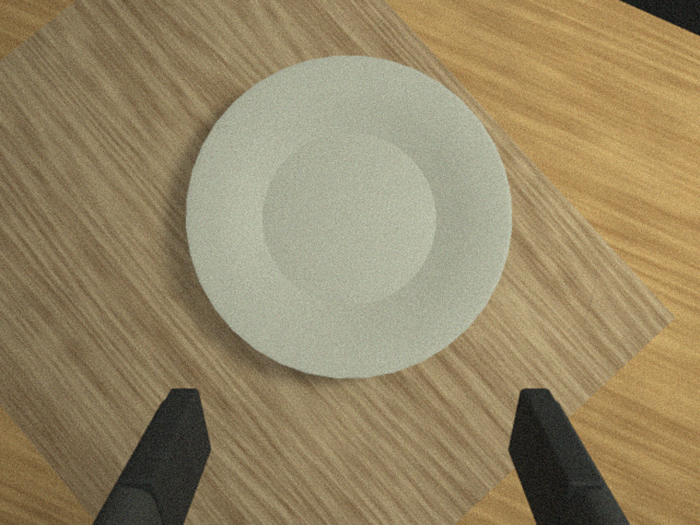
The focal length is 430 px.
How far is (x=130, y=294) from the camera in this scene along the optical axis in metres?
0.27

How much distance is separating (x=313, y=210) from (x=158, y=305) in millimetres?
116

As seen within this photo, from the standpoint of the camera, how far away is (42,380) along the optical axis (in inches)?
10.61

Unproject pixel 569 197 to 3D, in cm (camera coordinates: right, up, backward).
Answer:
(14.4, 4.3, -28.2)

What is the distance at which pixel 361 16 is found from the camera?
28.8cm

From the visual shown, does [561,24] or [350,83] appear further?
[561,24]

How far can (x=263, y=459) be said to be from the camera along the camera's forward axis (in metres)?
0.27

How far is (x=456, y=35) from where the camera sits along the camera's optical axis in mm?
288

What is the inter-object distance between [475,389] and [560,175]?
0.496 ft

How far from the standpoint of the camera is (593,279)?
278mm

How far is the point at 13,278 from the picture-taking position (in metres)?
0.27

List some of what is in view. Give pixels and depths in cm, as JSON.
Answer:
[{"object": "plate", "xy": [349, 217], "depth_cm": 27.5}]

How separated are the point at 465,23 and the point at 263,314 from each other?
0.23 meters

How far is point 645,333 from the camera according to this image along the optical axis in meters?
0.28

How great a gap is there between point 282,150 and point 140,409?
0.19m

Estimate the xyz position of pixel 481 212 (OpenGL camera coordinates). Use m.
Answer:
(0.081, 0.031, -0.264)
